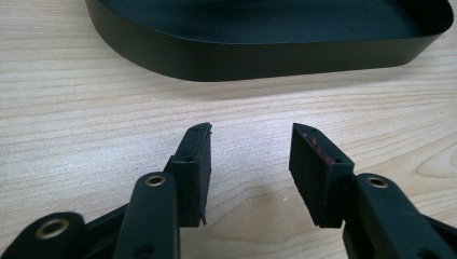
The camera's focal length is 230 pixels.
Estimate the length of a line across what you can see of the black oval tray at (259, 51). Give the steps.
Actual size ≈ 23.0 cm
Edges: (105, 41), (432, 41)
Size in pixels = 432 - 105 = 327 px
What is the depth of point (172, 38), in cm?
11.6
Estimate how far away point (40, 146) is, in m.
0.105
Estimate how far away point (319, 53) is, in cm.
14.8
